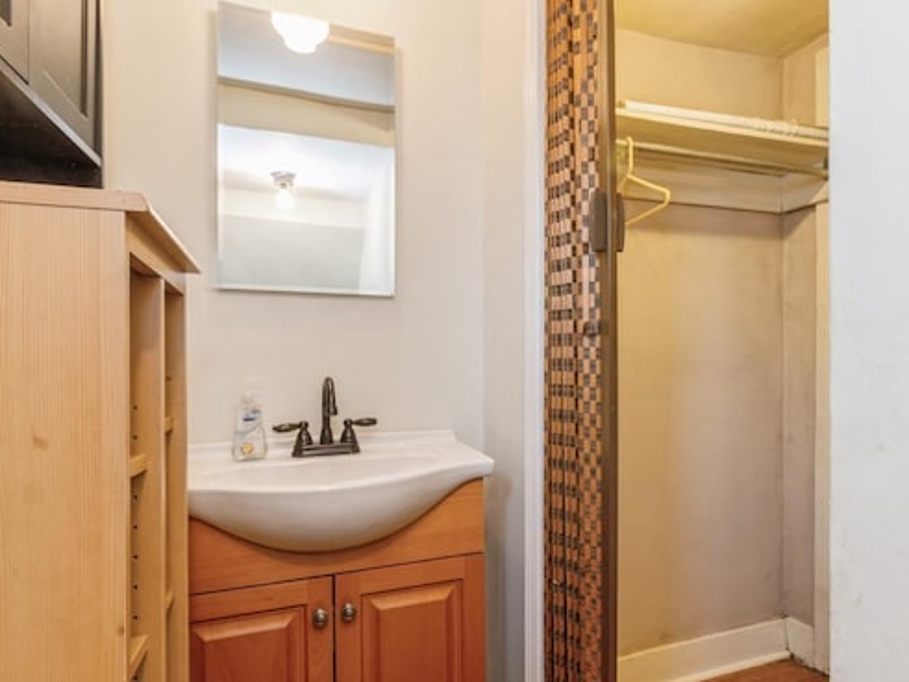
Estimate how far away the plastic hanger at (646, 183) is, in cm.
170.0
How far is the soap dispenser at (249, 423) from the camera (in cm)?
145.1
